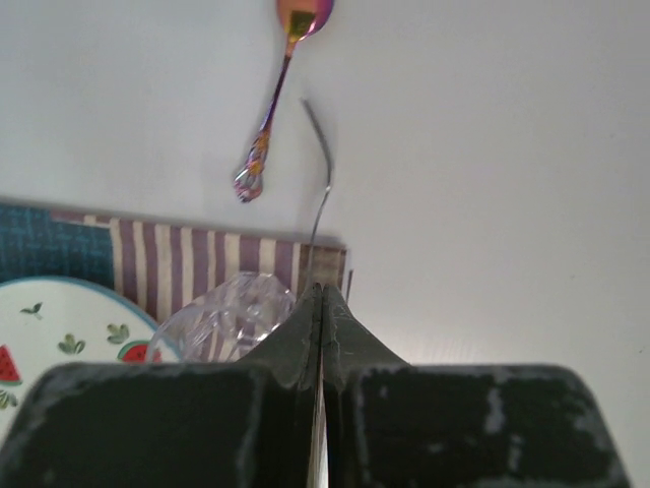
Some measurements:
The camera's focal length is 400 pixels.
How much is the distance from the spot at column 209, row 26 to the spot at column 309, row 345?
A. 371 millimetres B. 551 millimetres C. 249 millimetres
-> C.
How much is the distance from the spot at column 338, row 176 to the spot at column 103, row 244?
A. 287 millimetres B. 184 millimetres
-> B.
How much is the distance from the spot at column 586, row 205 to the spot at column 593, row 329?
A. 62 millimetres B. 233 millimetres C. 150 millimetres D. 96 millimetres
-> D.
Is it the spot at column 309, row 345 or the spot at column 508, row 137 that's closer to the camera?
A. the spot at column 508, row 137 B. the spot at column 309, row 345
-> B.
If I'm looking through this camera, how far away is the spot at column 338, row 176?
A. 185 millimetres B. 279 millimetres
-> B.
